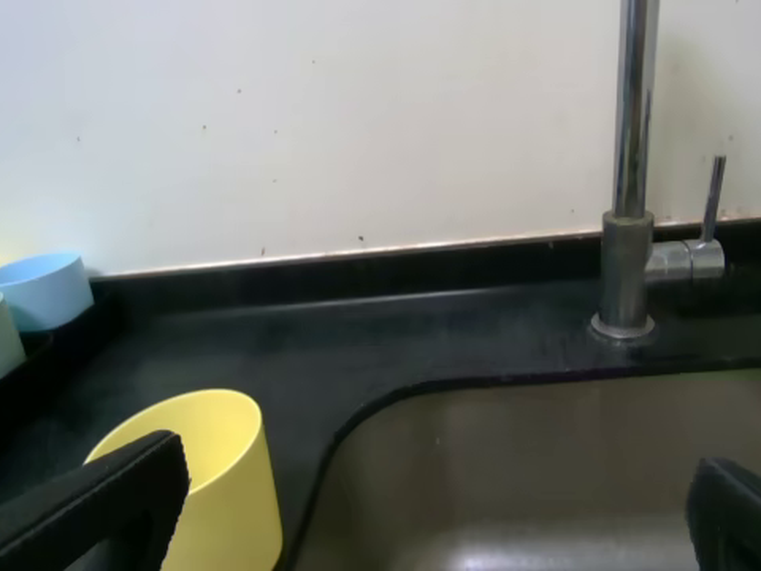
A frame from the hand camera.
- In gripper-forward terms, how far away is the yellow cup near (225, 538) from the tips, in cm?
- 7.1 cm.
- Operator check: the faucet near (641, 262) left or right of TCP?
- Right.
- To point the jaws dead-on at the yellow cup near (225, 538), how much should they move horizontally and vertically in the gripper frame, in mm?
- 91 mm to the left / 119 mm down.
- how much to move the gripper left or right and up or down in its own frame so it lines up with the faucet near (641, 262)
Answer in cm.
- 14.5 cm to the right / 8.7 cm down.
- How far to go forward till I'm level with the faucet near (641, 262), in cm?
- 28.0 cm.
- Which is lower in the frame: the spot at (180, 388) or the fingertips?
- The fingertips.
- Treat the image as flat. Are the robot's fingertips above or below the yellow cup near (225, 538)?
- Above.
